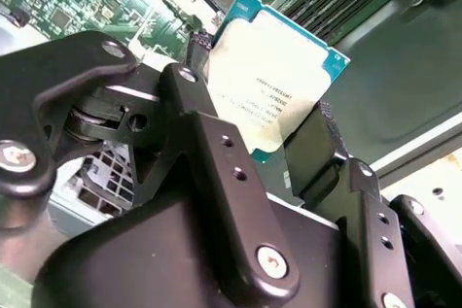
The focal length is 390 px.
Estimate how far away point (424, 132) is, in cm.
18.6
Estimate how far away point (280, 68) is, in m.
0.128
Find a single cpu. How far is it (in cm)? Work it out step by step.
Pixel: (277, 66)
Opposite edges: (213, 39), (308, 113)
Span in the image = √((308 − 213)² + (113 − 39)²) = 120 px
True span ≈ 4.1 cm
Distance from the camera = focal length × true span / span in the image = 390 × 4.1 / 120 = 13.3 cm
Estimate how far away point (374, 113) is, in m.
0.232
